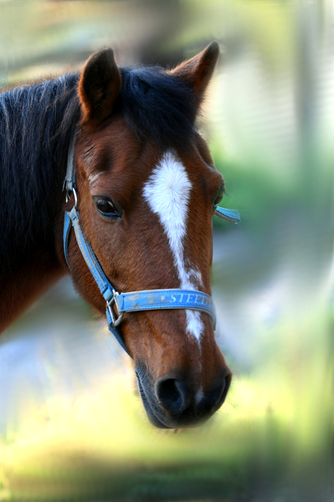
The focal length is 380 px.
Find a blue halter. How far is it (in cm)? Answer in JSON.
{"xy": [132, 296], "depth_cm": 60.3}
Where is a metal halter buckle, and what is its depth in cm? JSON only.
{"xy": [112, 312], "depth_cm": 65.6}
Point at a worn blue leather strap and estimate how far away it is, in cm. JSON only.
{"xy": [166, 301], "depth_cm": 55.5}
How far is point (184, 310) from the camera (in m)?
0.55
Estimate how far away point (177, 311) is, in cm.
55.4
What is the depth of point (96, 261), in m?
0.67
